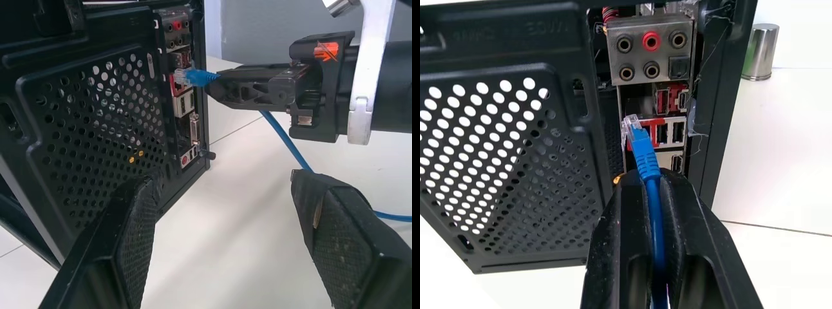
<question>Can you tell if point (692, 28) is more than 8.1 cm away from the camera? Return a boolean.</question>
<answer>true</answer>
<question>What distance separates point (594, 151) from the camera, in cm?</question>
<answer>14.2 cm</answer>
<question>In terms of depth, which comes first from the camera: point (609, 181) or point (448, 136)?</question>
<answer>point (448, 136)</answer>
